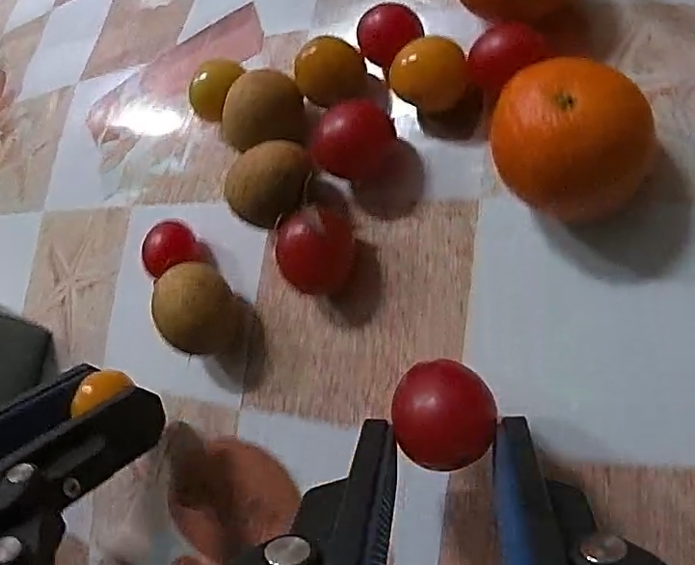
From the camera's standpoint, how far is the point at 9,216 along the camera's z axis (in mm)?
260

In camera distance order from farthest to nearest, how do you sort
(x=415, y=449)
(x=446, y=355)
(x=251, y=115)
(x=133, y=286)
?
1. (x=133, y=286)
2. (x=251, y=115)
3. (x=446, y=355)
4. (x=415, y=449)

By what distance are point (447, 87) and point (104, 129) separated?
15.8 centimetres

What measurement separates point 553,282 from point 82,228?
7.23 inches

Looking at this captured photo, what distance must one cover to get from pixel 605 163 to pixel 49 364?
21.5 centimetres

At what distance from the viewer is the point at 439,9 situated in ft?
0.560

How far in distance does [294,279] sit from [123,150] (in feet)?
0.379

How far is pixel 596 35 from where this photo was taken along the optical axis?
0.478 feet

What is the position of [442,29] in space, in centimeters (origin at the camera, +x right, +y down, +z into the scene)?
(2.7, -7.8, 16.9)

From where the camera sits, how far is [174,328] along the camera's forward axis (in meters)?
0.163

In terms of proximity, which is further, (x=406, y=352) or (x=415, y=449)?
(x=406, y=352)

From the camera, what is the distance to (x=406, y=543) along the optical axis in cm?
14.1

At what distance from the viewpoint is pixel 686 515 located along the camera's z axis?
0.112 m

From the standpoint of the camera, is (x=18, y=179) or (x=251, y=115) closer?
(x=251, y=115)

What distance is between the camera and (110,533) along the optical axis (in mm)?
189

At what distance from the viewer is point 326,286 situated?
0.155 meters

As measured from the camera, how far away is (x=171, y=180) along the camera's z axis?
0.206 metres

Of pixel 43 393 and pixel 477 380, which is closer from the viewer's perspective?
pixel 477 380

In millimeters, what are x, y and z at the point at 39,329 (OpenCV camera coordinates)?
(-127, 18, 219)

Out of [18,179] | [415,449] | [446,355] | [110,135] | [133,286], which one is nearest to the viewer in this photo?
[415,449]

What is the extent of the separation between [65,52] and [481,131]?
23.4 centimetres

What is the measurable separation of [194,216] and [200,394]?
0.196 feet

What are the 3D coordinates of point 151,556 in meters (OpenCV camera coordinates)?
(-0.069, 0.091, 0.178)
